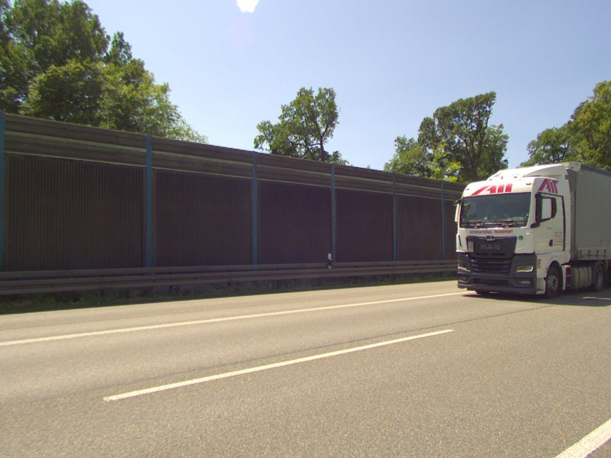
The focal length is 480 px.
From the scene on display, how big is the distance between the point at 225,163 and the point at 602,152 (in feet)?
209

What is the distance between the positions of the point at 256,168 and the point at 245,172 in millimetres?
541

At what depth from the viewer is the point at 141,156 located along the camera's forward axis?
15.2 m

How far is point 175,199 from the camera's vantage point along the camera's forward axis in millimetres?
15736

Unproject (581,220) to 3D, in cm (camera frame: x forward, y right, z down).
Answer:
(1496, 855, -25)

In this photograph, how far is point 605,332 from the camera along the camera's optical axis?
8.23 meters

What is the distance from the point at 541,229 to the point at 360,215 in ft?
29.6

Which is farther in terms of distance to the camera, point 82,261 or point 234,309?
point 82,261

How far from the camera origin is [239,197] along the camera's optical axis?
1735 centimetres

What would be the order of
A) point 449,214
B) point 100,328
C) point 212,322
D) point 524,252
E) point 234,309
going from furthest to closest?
point 449,214 → point 524,252 → point 234,309 → point 212,322 → point 100,328

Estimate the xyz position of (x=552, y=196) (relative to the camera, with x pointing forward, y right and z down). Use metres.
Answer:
(13.29, 6.80, -0.85)

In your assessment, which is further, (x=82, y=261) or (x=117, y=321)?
(x=82, y=261)

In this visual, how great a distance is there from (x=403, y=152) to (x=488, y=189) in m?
64.5

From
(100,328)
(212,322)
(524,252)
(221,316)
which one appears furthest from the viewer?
(524,252)

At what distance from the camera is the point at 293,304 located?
12211mm

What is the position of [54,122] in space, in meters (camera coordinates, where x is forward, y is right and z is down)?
(13.60, -7.01, -2.87)

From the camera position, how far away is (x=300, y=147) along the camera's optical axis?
230 feet

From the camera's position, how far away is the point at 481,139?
254ft

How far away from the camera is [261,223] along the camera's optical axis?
17.9m

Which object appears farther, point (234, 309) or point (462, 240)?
point (462, 240)

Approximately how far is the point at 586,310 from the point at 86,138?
1392 cm

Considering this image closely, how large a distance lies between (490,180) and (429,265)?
8.14 meters

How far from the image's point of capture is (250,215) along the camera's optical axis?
17564mm
